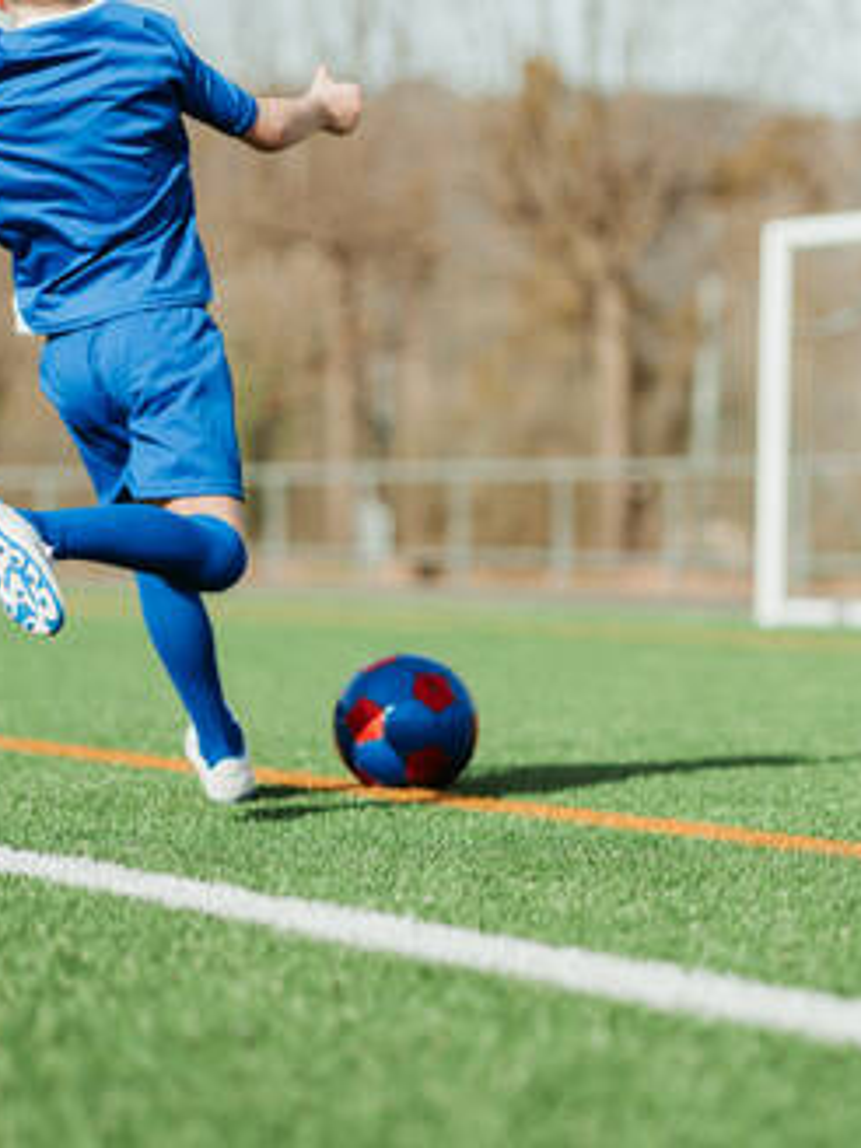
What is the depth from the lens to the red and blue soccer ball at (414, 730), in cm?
441.4
